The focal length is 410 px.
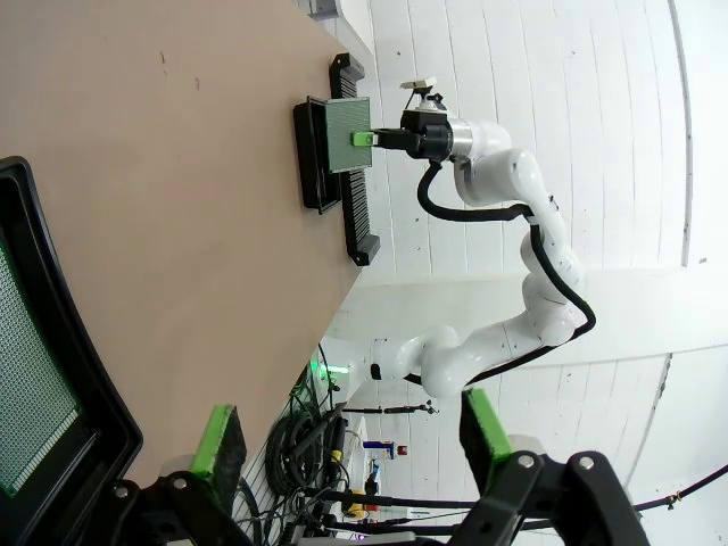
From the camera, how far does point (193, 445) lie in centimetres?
32.6

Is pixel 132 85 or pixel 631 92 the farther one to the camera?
pixel 631 92

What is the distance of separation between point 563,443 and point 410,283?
147.6 cm

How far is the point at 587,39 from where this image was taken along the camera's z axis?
1.667 m

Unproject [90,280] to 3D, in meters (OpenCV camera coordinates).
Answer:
(-0.176, 0.002, 0.226)

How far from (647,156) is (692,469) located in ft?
8.362

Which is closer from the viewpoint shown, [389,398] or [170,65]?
[170,65]

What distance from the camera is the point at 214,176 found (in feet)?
1.256

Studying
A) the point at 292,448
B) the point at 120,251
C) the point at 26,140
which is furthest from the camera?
the point at 292,448

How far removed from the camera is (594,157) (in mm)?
1840

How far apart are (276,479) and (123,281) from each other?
66.2cm

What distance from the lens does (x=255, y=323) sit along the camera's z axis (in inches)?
18.44

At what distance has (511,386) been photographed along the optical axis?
2212 mm

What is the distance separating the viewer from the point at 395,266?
2.182 meters

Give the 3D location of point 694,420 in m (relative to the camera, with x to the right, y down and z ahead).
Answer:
(2.412, 1.034, 2.153)

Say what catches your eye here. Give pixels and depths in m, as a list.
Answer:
- green BCB (24, 375): 0.166 m

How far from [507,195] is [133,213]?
0.601 meters

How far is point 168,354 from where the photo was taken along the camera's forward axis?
307mm
